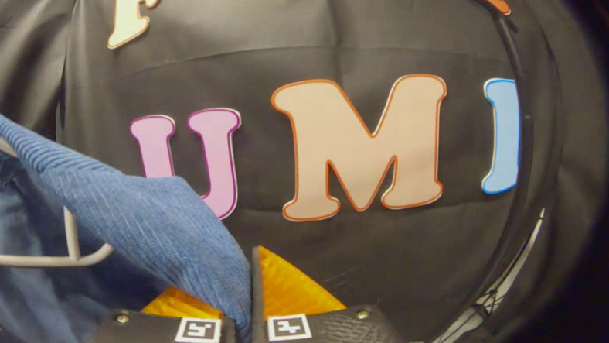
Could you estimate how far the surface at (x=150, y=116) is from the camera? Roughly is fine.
approx. 19 in
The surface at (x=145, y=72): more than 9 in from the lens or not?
yep
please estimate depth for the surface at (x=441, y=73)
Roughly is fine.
approx. 17 in
